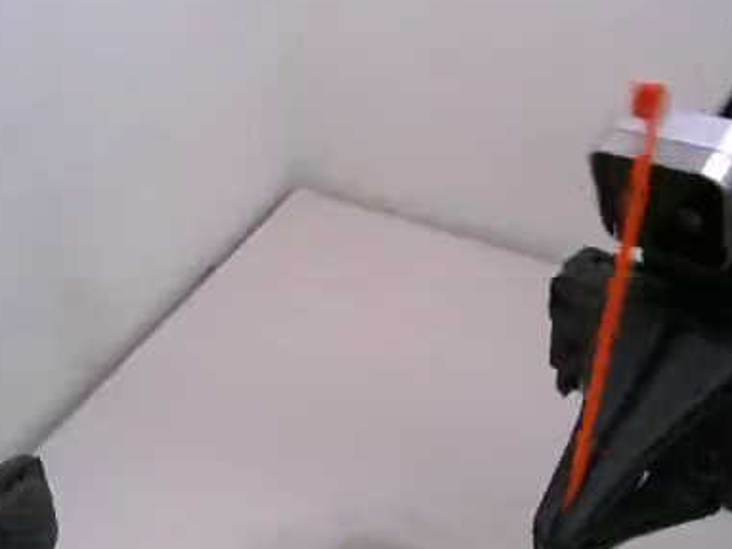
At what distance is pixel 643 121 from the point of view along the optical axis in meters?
0.21

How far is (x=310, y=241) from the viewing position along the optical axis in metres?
0.96

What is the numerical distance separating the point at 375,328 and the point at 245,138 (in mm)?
279

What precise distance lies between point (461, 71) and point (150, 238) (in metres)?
0.43

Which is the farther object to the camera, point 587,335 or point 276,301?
point 276,301

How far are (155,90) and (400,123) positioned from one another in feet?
1.25

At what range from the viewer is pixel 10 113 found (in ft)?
1.74

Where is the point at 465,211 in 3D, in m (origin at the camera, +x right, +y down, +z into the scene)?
(0.137, -0.088, 1.021)

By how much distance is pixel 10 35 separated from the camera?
508 mm

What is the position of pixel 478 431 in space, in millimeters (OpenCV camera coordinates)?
(109, 150, 726)

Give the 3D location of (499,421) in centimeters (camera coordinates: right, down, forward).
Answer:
(13.3, 14.4, 74.1)

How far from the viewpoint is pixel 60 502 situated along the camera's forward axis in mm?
601

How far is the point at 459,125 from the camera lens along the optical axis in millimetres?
958

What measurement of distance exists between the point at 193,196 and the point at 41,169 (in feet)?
0.82

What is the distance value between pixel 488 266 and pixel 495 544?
1.403ft

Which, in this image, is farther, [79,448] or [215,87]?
[215,87]

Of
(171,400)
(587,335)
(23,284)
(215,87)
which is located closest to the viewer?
(587,335)

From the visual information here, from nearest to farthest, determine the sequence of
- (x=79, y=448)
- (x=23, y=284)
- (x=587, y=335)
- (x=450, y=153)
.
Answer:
1. (x=587, y=335)
2. (x=23, y=284)
3. (x=79, y=448)
4. (x=450, y=153)

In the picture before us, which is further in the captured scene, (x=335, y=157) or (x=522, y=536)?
(x=335, y=157)

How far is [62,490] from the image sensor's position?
611 mm

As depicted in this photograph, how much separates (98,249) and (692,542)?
0.58 metres

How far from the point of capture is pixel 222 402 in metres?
0.71

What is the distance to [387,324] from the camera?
845 millimetres
